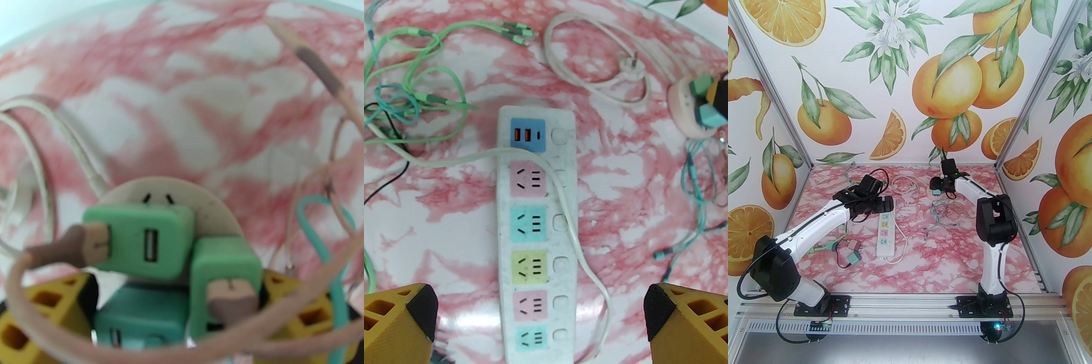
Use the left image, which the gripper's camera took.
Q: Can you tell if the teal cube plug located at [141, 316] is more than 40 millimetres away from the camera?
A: Yes.
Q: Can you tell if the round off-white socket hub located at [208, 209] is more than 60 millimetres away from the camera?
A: Yes.
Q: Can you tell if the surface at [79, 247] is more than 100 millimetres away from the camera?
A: No.
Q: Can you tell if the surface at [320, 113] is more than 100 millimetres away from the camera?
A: Yes.
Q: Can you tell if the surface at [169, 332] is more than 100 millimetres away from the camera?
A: No.
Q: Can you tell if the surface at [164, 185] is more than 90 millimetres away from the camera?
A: Yes.
